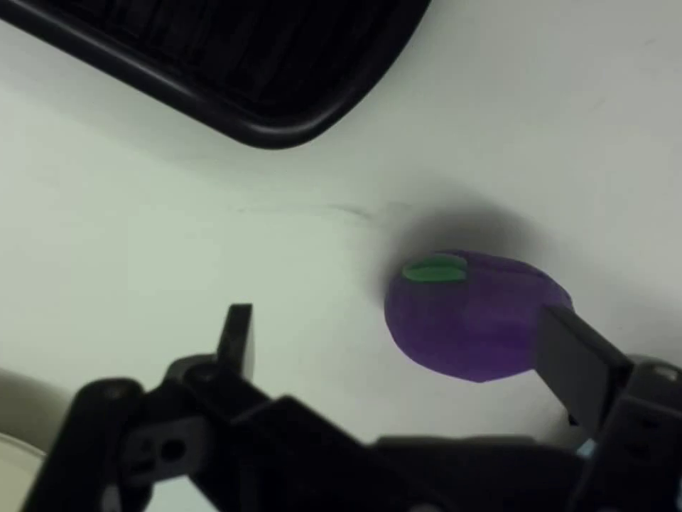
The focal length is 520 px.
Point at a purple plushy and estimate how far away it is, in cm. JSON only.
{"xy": [462, 308], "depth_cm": 23.5}
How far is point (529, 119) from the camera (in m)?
0.268
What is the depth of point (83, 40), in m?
0.207
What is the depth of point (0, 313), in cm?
27.1
